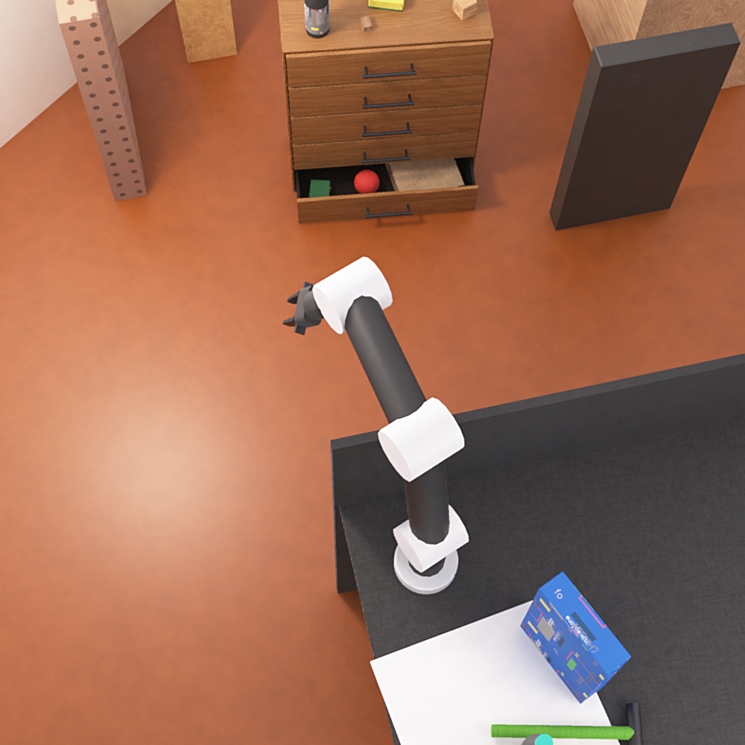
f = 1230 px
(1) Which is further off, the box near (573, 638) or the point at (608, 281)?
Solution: point at (608, 281)
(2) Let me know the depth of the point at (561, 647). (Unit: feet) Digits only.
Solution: 7.6
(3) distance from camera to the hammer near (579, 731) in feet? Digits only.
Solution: 7.7
